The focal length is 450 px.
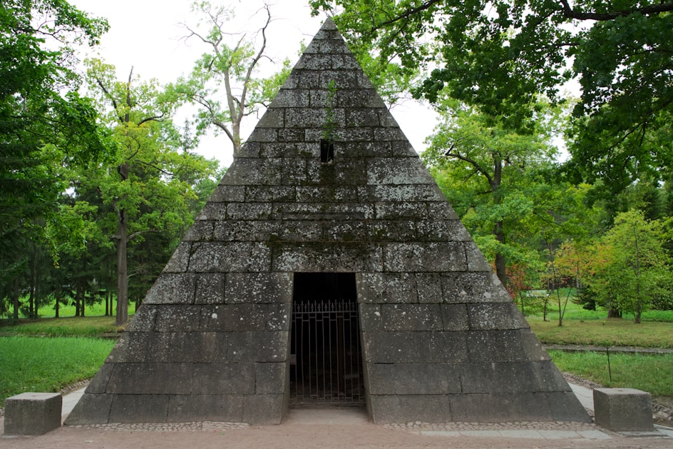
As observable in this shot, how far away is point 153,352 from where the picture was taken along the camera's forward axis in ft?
19.4

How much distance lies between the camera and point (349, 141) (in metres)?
7.10

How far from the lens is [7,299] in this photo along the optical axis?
28529mm

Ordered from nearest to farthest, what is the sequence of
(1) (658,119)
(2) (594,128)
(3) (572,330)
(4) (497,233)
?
(2) (594,128) → (1) (658,119) → (4) (497,233) → (3) (572,330)

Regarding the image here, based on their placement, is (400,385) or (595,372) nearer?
(400,385)

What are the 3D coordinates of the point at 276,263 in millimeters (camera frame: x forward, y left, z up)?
(6395, 846, -547)

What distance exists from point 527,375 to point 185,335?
15.0 feet

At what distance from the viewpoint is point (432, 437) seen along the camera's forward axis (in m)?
5.30

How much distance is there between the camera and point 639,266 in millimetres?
21616

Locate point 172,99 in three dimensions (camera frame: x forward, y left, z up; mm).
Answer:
(22492, 8220, 6242)

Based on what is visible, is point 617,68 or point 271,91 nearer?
point 617,68

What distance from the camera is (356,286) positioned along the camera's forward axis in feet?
20.8

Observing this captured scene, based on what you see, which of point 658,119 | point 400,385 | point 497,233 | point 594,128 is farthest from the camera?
point 497,233

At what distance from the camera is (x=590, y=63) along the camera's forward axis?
632 centimetres

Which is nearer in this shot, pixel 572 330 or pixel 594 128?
pixel 594 128

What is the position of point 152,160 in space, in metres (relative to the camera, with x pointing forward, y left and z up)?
(21.76, 8.93, 3.11)

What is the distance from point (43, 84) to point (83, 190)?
12.9 meters

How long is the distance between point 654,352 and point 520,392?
38.2 ft

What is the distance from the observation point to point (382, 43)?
1030cm

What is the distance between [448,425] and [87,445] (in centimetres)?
427

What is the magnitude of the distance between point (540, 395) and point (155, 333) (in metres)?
5.12

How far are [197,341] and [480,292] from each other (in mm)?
3923

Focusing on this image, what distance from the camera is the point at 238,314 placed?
6.12m
